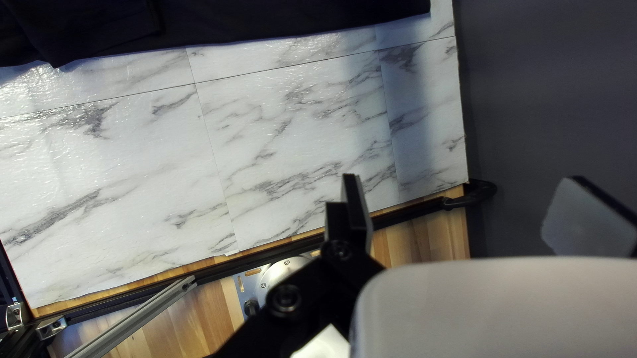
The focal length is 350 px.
In this image, is pixel (308, 65) over 100 centimeters away from the camera? Return JSON. -> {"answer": false}
In this image, is pixel (423, 237) over 36 centimeters away from the camera? Return JSON. -> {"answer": true}
In this image, is pixel (89, 189) over 20 centimeters away from the camera? Return JSON. -> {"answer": true}
In this image, is pixel (457, 175) over 200 centimeters away from the camera? Return JSON. -> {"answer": false}
